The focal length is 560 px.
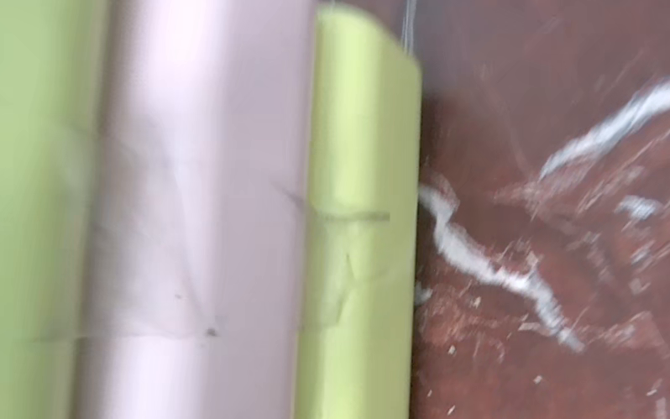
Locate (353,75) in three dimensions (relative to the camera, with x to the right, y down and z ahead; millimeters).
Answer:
(9, -48, 228)

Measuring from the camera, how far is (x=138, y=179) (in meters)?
0.155

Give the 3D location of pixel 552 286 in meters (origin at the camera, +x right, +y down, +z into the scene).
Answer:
(0.094, 0.031, 0.231)

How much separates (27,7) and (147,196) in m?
0.045

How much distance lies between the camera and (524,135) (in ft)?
0.832

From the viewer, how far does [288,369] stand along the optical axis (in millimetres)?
184

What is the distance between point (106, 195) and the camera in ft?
0.488

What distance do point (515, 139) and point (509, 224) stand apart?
0.037 meters

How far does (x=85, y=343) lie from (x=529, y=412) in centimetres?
16.9

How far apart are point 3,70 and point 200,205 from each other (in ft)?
0.169

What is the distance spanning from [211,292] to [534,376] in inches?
5.58

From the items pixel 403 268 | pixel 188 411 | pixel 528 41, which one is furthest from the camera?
pixel 528 41

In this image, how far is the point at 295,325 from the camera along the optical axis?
7.47 inches

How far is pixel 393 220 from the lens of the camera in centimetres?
23.4

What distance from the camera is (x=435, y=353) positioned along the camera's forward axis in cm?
25.9

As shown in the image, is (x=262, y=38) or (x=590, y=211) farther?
(x=590, y=211)

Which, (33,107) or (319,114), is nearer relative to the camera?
(33,107)

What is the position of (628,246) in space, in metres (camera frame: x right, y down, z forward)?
(0.120, 0.014, 0.214)

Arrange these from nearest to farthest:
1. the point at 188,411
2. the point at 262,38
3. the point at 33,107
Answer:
the point at 33,107 < the point at 188,411 < the point at 262,38

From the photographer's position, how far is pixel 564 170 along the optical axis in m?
0.238

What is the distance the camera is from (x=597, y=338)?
214 mm
